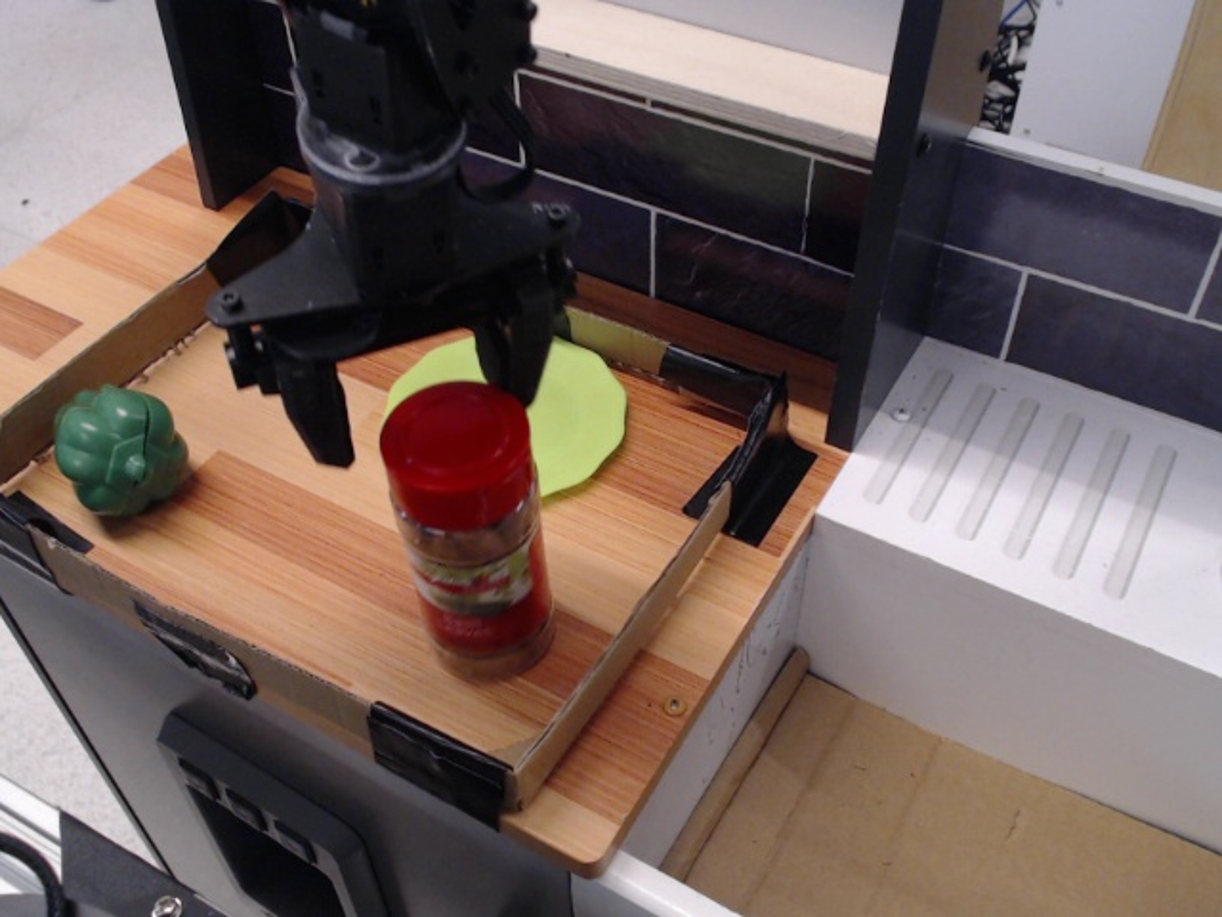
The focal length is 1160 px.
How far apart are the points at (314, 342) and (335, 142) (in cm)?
6.5
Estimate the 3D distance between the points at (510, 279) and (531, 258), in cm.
0.8
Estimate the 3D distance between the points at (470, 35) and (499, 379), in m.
0.13
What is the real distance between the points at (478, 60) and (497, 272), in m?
0.09
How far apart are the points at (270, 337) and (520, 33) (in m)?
0.10
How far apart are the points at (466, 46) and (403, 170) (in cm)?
3.2
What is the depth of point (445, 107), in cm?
25.9
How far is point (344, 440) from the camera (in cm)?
33.8
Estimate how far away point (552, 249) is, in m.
0.33
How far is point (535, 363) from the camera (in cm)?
34.7
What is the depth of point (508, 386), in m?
0.36
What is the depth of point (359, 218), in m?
0.28
